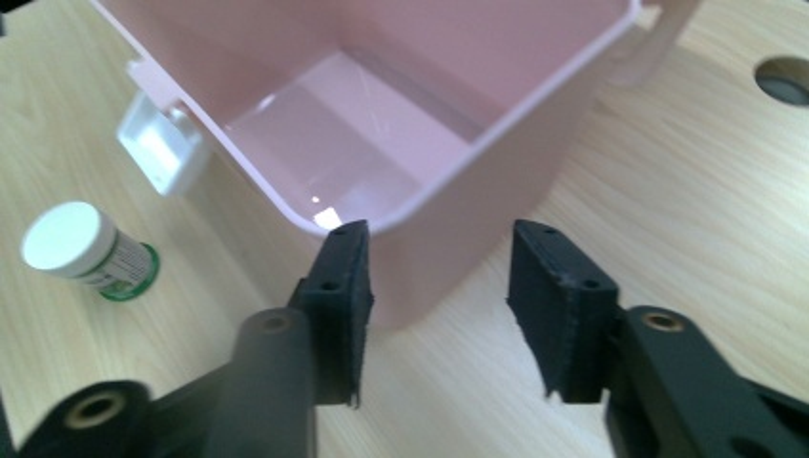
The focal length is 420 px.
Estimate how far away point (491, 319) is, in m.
0.229
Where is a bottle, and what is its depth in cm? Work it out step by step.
Position in the image: (77, 247)
Edges: (80, 281), (107, 216)
Apparent size = sqrt((107 - 80)^2 + (281 - 216)^2) = 70 px
Actual size ≈ 3.8 cm
Distance from the camera = focal length * actual size / apparent size = 420 * 3.8 / 70 = 22.8 cm
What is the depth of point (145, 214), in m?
0.284
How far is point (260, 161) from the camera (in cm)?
29.3
